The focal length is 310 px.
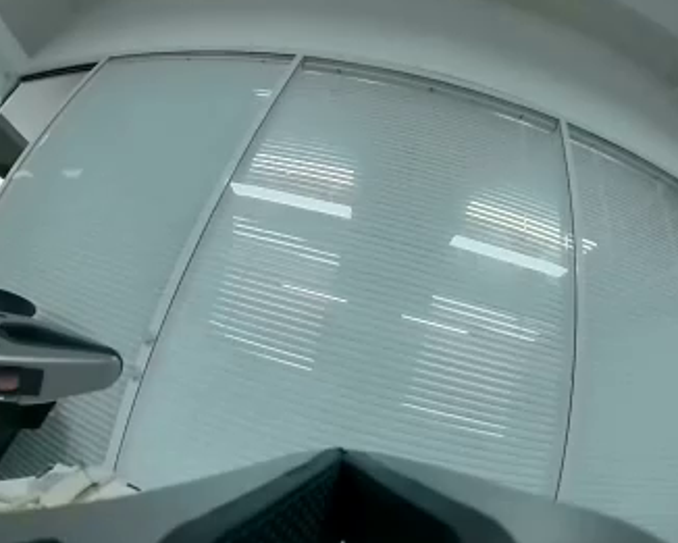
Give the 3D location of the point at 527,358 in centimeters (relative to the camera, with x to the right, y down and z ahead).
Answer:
(49.7, 22.6, 72.6)

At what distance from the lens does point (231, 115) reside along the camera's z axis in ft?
3.576

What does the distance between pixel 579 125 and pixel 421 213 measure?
905 millimetres

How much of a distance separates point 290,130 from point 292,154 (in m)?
0.121

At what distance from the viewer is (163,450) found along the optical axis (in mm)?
662

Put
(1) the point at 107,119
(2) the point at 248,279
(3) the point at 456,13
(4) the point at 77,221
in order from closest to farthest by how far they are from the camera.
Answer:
(2) the point at 248,279
(4) the point at 77,221
(1) the point at 107,119
(3) the point at 456,13

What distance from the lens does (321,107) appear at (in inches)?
43.43

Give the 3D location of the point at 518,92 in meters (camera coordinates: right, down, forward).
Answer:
(0.751, -0.782, 1.142)

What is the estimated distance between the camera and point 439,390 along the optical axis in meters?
0.709

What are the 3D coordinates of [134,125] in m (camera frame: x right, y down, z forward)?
(-0.818, -0.591, 1.104)

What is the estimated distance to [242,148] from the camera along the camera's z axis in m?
1.019

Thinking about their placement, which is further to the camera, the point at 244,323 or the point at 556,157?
the point at 556,157

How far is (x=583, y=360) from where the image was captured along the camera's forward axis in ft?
2.327

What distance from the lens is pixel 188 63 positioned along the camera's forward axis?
4.107 feet

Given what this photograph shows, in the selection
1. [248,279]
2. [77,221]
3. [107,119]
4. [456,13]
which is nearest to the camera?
[248,279]

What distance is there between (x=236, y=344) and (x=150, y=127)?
3.062 ft

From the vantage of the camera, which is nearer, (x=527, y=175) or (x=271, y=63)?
(x=527, y=175)

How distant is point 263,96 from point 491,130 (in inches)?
34.17

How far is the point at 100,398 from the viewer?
71.9 centimetres

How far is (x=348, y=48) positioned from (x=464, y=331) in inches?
49.48

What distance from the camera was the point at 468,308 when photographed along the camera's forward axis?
788 mm

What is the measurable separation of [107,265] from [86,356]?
2.885 ft

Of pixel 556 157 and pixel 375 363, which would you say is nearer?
pixel 375 363
